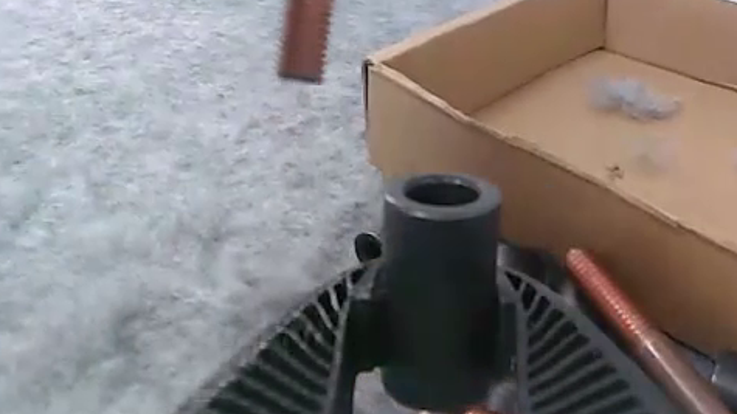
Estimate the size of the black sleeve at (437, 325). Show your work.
Actual span ≈ 3.7 cm
Opposite edges: (437, 174), (437, 411)
Apparent span = 411 - 174 = 237 px
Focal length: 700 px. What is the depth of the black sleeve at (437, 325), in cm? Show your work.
Depth = focal length × actual span / apparent span = 700 × 3.7 / 237 = 10.9 cm
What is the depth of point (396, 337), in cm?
10.8
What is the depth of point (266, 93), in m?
0.292
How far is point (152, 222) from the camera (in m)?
0.227
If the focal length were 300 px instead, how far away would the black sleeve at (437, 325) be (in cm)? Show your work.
Depth = focal length × actual span / apparent span = 300 × 3.7 / 237 = 4.7 cm
